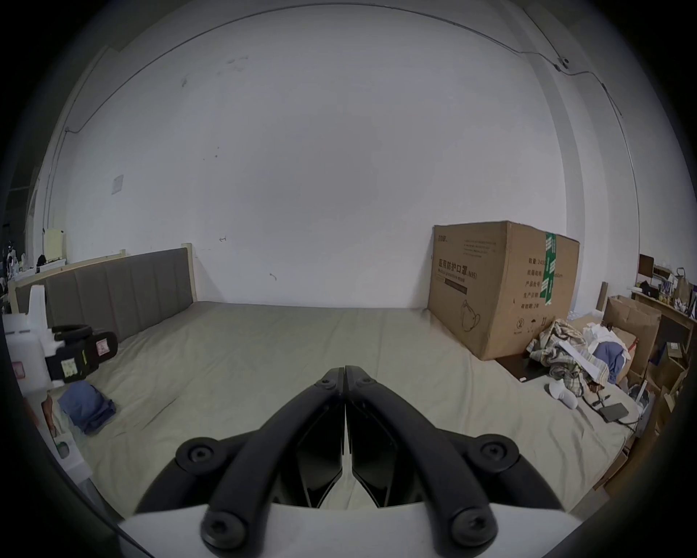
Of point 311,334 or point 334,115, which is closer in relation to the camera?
point 311,334

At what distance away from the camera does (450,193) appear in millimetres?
1039

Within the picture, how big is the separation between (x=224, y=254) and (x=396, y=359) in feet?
3.618

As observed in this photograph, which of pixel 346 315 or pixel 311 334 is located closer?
pixel 311 334

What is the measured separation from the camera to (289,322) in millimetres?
911

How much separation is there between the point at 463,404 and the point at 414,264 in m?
0.832

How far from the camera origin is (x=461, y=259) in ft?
2.675

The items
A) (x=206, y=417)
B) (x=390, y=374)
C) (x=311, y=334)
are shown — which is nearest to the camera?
(x=206, y=417)

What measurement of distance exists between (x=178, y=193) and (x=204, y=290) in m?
0.707

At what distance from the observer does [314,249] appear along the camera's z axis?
1.111m

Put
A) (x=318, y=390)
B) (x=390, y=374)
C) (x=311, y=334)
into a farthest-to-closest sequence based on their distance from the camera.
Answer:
(x=311, y=334) > (x=390, y=374) > (x=318, y=390)

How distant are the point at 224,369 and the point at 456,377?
0.709 meters

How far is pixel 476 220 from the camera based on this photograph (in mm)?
1066

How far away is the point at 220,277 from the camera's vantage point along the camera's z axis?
1.132 metres

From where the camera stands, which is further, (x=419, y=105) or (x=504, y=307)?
(x=419, y=105)

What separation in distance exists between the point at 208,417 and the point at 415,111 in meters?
1.619

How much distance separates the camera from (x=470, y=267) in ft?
2.436

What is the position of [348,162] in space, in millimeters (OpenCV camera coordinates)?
(1, -639, 1008)

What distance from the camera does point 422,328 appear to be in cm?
89.6

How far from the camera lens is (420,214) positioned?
107.3 centimetres

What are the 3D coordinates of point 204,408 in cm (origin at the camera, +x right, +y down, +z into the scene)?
(-35.1, 31.4, 35.8)

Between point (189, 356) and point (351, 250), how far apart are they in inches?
35.84

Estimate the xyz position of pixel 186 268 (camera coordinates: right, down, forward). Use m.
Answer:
(-1.009, -0.071, 1.027)
